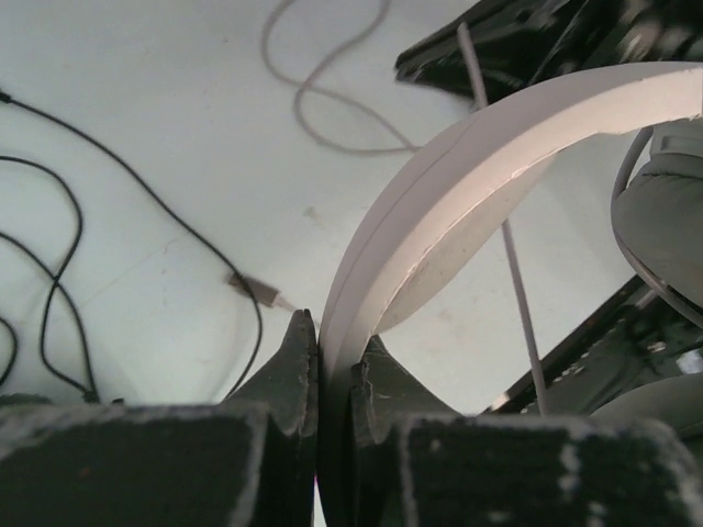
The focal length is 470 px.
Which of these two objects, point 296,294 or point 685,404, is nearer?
point 685,404

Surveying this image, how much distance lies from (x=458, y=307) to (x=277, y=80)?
29.7cm

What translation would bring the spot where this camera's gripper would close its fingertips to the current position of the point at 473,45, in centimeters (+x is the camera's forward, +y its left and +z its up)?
(12.7, -7.6, 14.6)

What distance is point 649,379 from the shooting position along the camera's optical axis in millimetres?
542

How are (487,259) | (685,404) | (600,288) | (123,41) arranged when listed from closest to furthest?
(685,404) < (123,41) < (487,259) < (600,288)

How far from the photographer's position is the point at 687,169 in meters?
0.129

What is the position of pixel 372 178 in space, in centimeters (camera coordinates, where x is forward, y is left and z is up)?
(48.7, -2.2, 8.8)

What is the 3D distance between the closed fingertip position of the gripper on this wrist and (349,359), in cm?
5.0

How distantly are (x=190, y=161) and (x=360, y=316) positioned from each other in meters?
0.385

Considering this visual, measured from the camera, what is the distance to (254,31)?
0.470m

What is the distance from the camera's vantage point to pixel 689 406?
0.543 ft

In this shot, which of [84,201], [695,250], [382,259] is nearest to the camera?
[382,259]

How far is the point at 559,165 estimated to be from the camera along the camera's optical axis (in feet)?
1.834

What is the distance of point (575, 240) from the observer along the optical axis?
551 mm

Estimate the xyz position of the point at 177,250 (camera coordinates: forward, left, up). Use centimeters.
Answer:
(42.2, 15.6, 1.1)

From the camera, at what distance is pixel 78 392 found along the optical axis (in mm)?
384

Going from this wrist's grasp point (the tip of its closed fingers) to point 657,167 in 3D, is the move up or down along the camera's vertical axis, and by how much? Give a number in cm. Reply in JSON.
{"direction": "up", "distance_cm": 4.6}

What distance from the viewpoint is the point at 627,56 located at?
26.0 cm

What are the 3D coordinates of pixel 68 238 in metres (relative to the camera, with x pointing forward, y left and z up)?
(0.397, 0.241, 0.021)

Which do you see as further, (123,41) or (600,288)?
(600,288)

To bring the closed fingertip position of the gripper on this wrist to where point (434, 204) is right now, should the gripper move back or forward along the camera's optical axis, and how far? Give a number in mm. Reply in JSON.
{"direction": "back", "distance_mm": 56}

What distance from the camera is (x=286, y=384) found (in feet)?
0.284

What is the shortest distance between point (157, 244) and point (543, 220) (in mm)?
412

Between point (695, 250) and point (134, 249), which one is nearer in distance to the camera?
point (695, 250)

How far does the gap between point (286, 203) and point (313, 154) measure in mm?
59

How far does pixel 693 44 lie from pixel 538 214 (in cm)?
28.8
